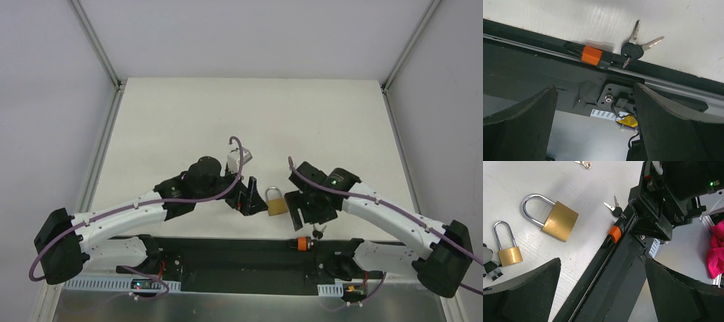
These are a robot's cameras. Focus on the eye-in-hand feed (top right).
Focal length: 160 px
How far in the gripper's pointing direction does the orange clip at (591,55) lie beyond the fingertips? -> 7 cm from the fingertips.
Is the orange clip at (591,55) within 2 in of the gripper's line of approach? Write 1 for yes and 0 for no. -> 1
